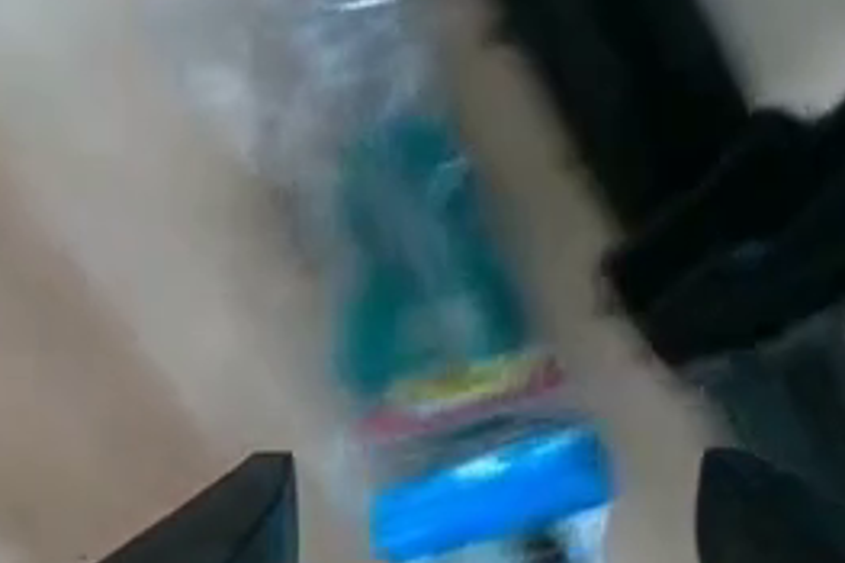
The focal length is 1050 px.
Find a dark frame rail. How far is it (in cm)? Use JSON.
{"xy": [657, 91], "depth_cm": 12.0}
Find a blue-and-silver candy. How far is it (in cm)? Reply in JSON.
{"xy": [461, 493], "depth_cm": 13.8}
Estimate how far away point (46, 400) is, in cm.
14.4
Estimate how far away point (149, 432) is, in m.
0.146
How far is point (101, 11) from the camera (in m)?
0.127
